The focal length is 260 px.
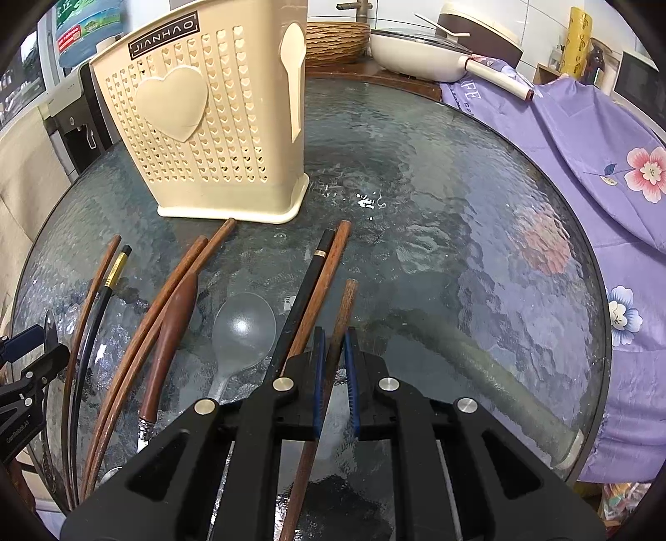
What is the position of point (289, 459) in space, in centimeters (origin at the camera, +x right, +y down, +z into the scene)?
(-2.0, 8.9, 9.4)

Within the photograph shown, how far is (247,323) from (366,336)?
66mm

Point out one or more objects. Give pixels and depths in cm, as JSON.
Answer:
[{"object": "wooden chopstick", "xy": [341, 316], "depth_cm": 13.5}]

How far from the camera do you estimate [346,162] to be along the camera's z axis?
23.1 centimetres

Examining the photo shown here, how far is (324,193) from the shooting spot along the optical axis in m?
0.202

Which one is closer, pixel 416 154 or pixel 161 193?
pixel 161 193

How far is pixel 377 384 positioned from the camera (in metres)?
0.076

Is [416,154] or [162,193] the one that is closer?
[162,193]

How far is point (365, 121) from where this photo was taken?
11.76 inches

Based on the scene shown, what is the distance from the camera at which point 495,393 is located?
0.112 m

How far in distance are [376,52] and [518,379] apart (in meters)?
0.733

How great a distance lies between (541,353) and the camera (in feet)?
0.404

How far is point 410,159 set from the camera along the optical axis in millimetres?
241

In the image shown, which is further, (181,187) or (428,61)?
(428,61)

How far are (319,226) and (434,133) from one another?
237 mm

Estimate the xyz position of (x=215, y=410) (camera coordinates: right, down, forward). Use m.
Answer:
(-0.034, 0.042, 0.061)

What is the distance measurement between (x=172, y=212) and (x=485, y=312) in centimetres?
25.1

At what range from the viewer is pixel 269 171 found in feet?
0.479
